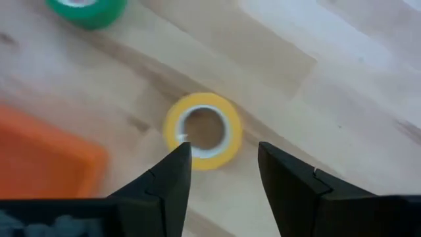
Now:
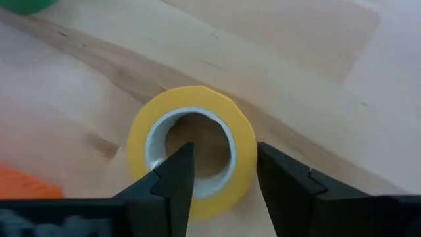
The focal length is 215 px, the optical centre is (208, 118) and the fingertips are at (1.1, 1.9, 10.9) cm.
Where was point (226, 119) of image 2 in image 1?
[227, 113]
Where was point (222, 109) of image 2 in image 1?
[224, 107]
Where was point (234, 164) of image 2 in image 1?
[229, 139]
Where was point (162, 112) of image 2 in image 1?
[189, 106]
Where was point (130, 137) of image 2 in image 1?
[165, 122]
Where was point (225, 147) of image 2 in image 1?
[222, 131]
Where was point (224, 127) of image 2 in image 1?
[224, 118]
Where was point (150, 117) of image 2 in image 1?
[182, 109]
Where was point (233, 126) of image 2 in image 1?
[230, 117]
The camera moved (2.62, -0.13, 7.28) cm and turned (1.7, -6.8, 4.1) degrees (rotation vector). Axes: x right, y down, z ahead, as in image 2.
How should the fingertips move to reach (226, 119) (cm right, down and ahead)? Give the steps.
Same point in image 1: (227, 113)
Lens distortion: small
With the camera's turn undone = (227, 113) rotated by (-1.7, 6.8, -4.1) degrees = (253, 117)
Parallax in x = 253 - 226 = 27 px
Pixels from centre = 253 - 208 = 45 px
Depth = (focal length · move right - pixels from centre · move ahead) / parallax = (215 · 2.62 - 45 · 7.28) / 27 = (563.3 - 327.6) / 27 = 235.7 / 27 = 8.7 cm
Right of the camera = (x - centre x) · depth / focal length = (226 - 208) · 8.7 / 215 = 0.7 cm
Down from the camera = (y - centre y) · depth / focal length = (119 - 118) · 8.7 / 215 = 0.0 cm
From the fingertips = (right, down, depth) - fingertips = (0.7, 0.0, 8.7) - (1.1, 1.9, 10.9) = (-0.4, -1.9, -2.2) cm
Would closing now pinch that exact spot? no
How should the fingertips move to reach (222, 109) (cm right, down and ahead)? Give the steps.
Same point in image 1: (224, 107)
Lens distortion: small
With the camera's turn undone = (224, 107) rotated by (-1.7, 6.8, -4.1) degrees = (249, 111)
Parallax in x = 249 - 222 = 27 px
Pixels from centre = 249 - 208 = 41 px
Depth = (focal length · move right - pixels from centre · move ahead) / parallax = (215 · 2.62 - 41 · 7.28) / 27 = (563.3 - 298.48) / 27 = 264.82 / 27 = 9.8 cm
Right of the camera = (x - centre x) · depth / focal length = (222 - 208) · 9.8 / 215 = 0.6 cm
Down from the camera = (y - centre y) · depth / focal length = (109 - 118) · 9.8 / 215 = -0.4 cm
From the fingertips = (right, down, depth) - fingertips = (0.6, -0.4, 9.8) - (1.1, 1.9, 10.9) = (-0.5, -2.3, -1.1) cm
Would closing now pinch that exact spot? no
